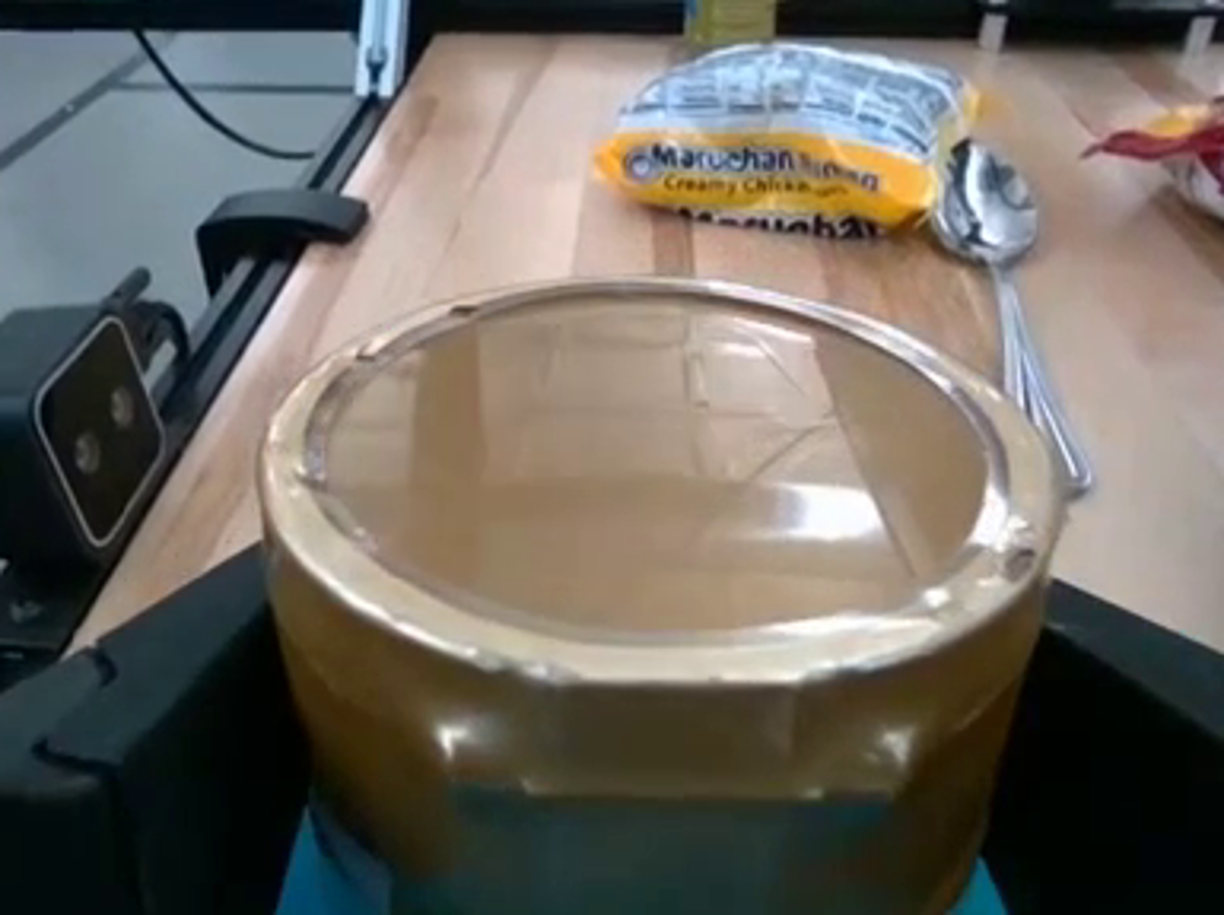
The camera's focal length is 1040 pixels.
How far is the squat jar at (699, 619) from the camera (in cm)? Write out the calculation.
Actual span: about 5.3 cm
Endpoints: (275, 619), (1041, 619)
Span in pixels = 1041 - 275 = 766 px
Depth = focal length * actual span / span in pixels = 1040 * 5.3 / 766 = 7.2 cm
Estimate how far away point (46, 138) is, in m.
2.729
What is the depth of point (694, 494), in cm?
8.8
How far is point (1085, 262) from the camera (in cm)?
36.3
